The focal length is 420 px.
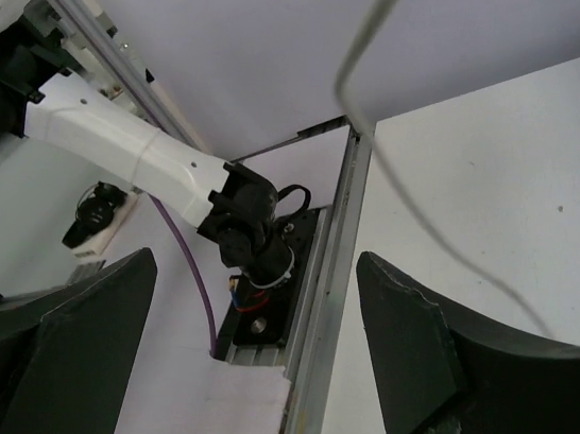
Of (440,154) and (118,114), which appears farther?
(440,154)

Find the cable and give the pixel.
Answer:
(343, 88)

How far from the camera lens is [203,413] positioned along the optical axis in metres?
0.439

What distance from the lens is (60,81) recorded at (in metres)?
0.377

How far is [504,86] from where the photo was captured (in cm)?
56.4

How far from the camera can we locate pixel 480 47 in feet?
1.901

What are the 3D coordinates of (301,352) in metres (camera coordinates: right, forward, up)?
(0.012, 0.439, -0.143)

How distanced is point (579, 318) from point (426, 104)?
424 millimetres

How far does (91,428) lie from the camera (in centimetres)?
9.8

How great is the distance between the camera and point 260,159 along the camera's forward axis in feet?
2.554

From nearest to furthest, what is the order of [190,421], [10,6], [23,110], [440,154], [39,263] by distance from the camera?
[10,6] < [23,110] < [190,421] < [440,154] < [39,263]

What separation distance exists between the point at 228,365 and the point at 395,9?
0.509m

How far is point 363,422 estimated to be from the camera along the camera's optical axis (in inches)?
13.70

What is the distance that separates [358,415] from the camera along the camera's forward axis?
355 mm

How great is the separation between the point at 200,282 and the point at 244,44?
0.392 meters

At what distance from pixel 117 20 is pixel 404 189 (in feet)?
1.747

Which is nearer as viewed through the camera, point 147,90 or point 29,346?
point 29,346

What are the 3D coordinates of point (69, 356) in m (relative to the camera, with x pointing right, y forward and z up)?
(-0.047, 0.086, -0.030)
